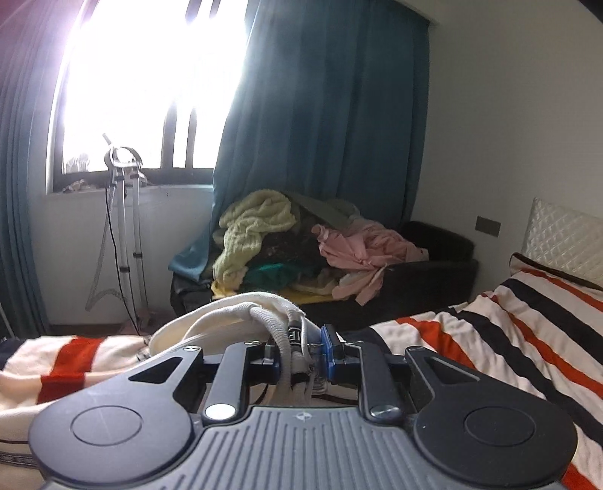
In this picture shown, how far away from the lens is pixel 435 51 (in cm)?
152.2

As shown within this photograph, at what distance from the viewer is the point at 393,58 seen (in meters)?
1.518

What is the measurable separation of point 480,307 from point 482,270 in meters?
0.890

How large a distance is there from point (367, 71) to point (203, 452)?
1.977 meters

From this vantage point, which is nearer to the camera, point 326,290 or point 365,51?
point 326,290

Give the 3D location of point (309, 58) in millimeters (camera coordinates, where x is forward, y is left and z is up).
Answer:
(1321, -28, 1191)

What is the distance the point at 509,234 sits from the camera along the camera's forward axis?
1.272 m

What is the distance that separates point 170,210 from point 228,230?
0.403m

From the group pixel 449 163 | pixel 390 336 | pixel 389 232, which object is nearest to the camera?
pixel 390 336

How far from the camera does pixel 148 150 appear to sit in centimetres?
134.2

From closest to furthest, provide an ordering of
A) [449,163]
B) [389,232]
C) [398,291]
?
[398,291]
[389,232]
[449,163]

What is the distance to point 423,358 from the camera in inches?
3.49

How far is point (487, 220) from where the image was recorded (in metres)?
1.418

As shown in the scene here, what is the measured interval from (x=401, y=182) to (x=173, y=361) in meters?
2.008

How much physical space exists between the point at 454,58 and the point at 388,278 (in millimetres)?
1694

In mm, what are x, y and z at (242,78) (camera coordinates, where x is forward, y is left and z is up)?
(1214, 321, 968)

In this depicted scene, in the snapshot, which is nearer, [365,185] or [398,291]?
[398,291]

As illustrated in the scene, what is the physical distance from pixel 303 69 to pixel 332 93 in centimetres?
22.7

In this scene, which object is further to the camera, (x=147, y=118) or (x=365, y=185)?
(x=365, y=185)

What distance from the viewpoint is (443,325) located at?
663 millimetres

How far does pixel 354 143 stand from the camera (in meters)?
1.623

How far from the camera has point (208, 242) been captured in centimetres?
134.9

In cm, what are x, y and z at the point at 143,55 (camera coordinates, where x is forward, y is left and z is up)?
(111.6, 94.7, 122.8)
